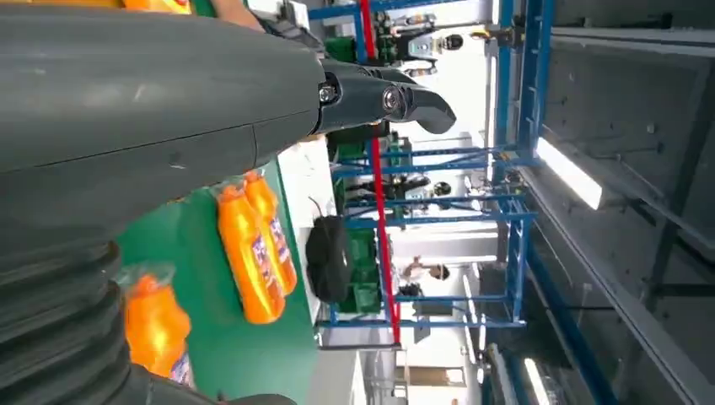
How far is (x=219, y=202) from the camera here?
0.579 m

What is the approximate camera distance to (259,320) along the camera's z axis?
2.108ft

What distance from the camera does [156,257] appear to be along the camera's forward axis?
1.492 feet
